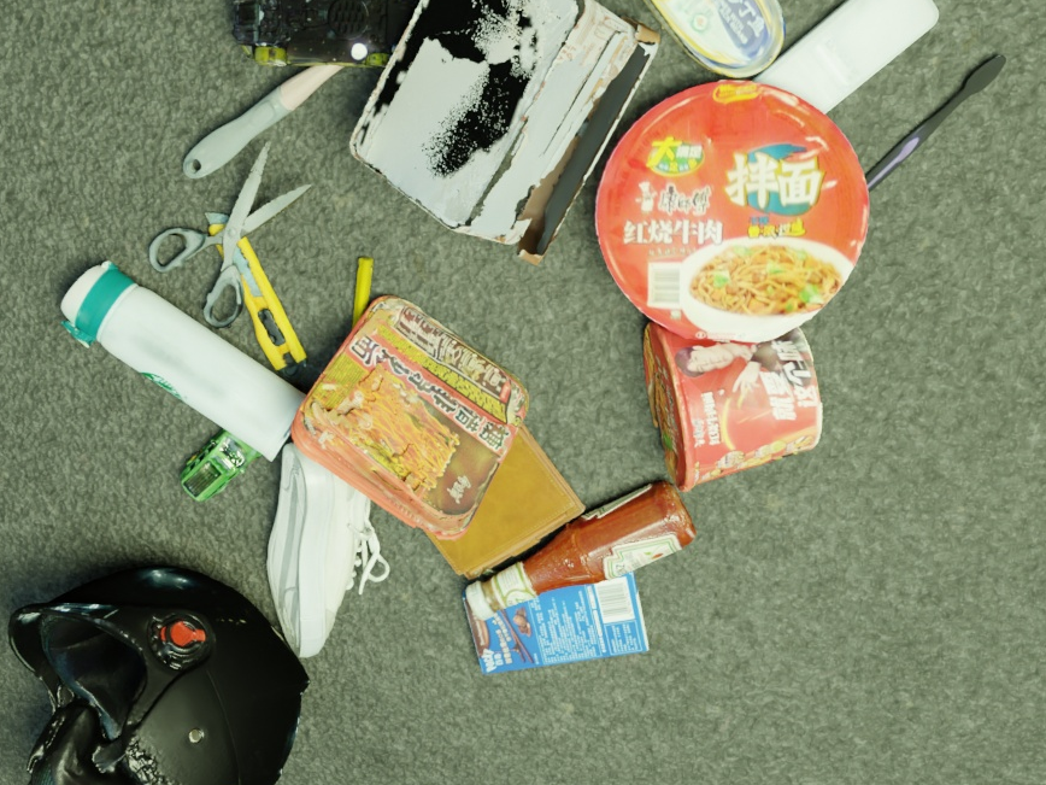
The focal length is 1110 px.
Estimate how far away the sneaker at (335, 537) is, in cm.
100.3
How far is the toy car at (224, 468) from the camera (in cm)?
100.9
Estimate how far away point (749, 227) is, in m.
0.80
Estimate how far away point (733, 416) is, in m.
0.82
